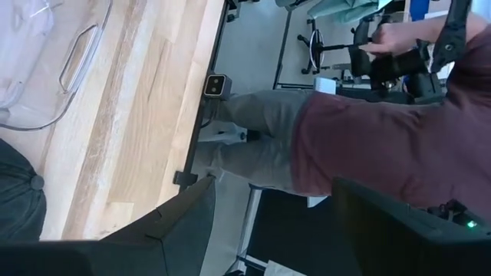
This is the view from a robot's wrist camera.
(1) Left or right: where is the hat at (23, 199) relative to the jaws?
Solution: Left.
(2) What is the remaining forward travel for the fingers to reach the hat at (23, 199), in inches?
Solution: About 5.3 in.
